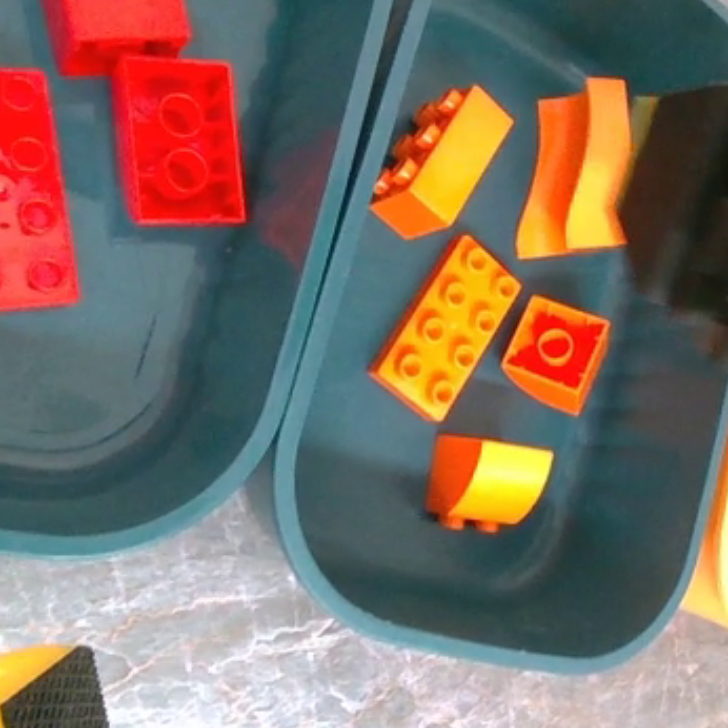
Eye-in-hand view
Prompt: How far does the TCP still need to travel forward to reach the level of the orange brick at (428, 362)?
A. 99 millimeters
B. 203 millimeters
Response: B.

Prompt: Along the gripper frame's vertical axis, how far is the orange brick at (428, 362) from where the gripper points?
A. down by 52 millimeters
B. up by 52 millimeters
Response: A.

